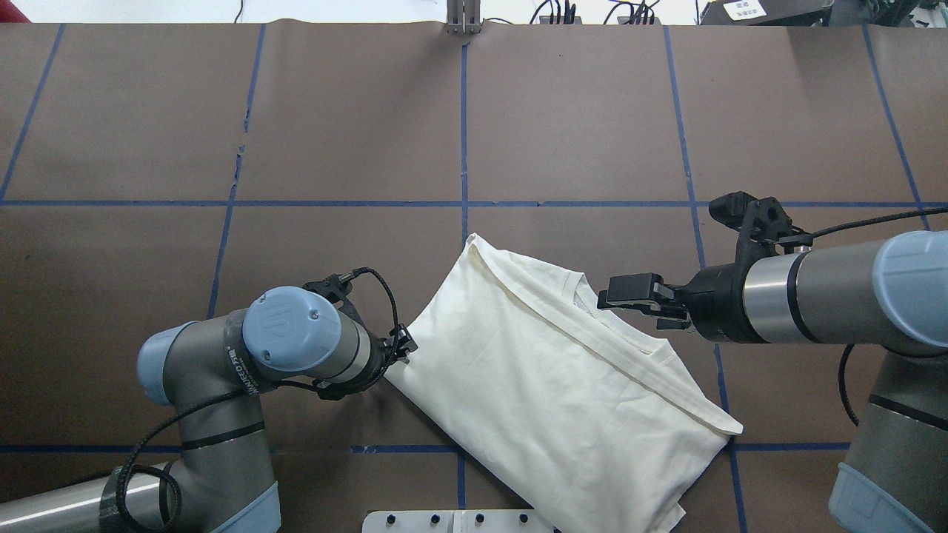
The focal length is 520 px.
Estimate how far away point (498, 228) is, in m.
0.886
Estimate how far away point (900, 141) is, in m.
0.948
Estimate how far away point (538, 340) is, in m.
0.809
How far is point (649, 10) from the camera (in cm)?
114.8
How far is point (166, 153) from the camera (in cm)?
93.3
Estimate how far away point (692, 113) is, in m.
0.973
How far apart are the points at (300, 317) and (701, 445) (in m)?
0.595
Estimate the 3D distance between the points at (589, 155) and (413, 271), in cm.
38.1
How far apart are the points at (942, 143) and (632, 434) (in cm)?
80.9
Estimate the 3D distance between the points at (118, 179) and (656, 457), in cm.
99.0
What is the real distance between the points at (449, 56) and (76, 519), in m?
0.895
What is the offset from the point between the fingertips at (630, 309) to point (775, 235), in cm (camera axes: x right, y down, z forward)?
9.2, -8.0, -13.5
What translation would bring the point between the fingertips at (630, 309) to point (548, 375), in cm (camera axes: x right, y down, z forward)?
-7.2, 11.5, 17.8
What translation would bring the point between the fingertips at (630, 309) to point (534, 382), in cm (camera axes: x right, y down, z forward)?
-9.4, 12.4, 17.0
